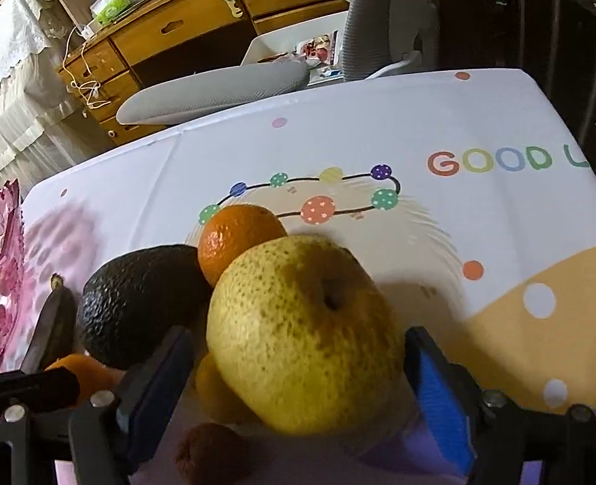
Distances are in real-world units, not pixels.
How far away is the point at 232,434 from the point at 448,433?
0.088 m

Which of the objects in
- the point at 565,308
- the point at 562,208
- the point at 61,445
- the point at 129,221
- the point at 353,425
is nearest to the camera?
the point at 61,445

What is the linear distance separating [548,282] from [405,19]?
34.5 centimetres

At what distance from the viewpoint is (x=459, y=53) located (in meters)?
0.499

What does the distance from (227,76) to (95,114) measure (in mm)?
1209

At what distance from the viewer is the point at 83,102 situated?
110.3 centimetres

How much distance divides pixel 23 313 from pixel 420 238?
1.169ft

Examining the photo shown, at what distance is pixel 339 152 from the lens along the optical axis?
0.214m

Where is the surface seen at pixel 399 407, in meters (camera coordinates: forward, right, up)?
(0.122, 0.042, -0.068)

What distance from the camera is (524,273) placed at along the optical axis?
0.433 feet

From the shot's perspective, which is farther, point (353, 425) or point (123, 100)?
point (123, 100)

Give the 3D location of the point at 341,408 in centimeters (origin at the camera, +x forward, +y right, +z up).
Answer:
(8.4, 1.2, -4.6)

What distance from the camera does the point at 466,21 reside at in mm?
457

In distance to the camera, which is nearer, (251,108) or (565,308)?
(565,308)

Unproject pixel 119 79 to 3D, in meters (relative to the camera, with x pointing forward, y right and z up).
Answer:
(1.012, -0.664, 0.609)

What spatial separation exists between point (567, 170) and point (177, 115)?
0.345 m

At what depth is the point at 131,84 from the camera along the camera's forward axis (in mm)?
1038

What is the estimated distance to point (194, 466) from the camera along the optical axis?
10.7 cm

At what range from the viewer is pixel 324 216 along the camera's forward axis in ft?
0.621

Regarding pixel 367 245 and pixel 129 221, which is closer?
pixel 367 245

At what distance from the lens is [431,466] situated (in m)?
0.104

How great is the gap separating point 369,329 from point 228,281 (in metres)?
0.046

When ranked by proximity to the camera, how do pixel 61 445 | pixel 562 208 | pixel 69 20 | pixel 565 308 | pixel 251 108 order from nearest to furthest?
pixel 61 445
pixel 565 308
pixel 562 208
pixel 251 108
pixel 69 20
